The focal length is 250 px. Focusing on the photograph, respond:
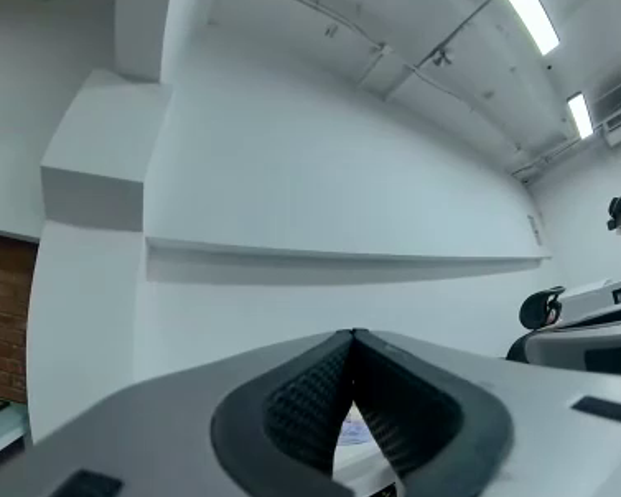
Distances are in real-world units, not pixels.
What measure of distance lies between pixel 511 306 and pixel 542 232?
7.524 feet

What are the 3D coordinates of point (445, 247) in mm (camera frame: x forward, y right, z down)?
(1746, 1034, 13)

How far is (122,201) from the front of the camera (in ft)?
2.621

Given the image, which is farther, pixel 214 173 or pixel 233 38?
pixel 233 38

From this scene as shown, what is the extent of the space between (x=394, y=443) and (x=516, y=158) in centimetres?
447.7

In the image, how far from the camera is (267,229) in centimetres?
115.2

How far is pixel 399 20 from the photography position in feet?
4.394

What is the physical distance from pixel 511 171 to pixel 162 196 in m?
4.708

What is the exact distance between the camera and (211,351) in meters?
1.048

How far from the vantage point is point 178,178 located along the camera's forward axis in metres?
1.023

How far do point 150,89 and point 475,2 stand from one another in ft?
7.425

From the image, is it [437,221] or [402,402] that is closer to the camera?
[402,402]

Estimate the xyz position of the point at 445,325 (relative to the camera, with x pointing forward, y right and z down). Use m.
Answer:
(1.732, 1.018, 0.619)

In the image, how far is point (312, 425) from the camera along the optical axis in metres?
0.085

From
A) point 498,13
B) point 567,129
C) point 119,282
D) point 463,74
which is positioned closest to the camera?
point 119,282

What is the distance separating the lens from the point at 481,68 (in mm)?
1631

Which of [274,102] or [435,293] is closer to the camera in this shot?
[274,102]

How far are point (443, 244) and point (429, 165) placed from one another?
0.796 m

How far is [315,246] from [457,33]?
6.776ft

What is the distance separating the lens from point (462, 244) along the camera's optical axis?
1880 millimetres

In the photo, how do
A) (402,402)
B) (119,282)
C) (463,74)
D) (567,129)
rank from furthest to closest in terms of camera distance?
(567,129) > (463,74) > (119,282) > (402,402)

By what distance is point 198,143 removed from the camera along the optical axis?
1.108m

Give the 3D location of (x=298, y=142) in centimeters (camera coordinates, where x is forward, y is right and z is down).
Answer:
(140.2, -7.9, -63.1)
